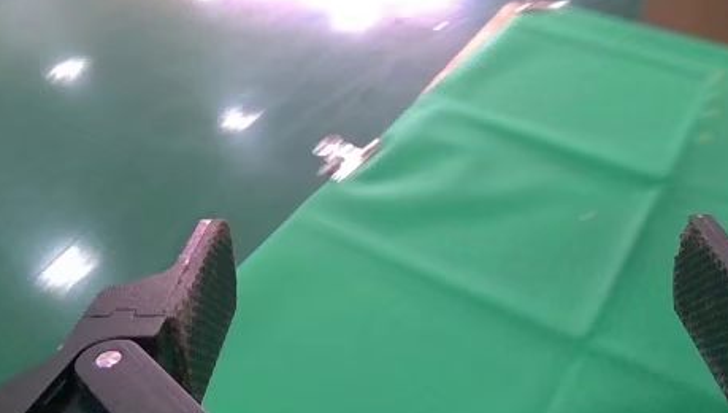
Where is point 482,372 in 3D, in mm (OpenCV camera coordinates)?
(103, 143, 588)

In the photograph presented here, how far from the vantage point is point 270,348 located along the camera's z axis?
0.601m

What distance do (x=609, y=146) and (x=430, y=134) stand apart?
219 mm

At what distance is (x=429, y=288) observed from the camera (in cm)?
65.4

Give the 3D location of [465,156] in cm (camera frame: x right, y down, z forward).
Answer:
(12.0, -5.8, 80.3)

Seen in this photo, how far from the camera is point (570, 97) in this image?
0.896 m

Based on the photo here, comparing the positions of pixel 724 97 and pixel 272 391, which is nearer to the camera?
pixel 272 391

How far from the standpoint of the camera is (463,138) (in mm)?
827

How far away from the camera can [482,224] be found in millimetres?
721

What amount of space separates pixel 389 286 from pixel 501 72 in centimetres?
42.4

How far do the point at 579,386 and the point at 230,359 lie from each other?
11.68 inches

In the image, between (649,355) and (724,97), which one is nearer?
(649,355)

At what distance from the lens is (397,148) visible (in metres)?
0.807

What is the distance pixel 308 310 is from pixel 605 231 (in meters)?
0.323

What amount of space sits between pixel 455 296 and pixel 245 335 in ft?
0.643

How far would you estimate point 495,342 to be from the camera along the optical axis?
0.610m

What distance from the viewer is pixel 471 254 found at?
68.7cm

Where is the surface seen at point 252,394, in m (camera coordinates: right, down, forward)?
(-0.089, 0.153, 0.568)

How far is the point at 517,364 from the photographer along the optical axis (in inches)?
23.38

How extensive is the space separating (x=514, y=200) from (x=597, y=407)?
10.12 inches
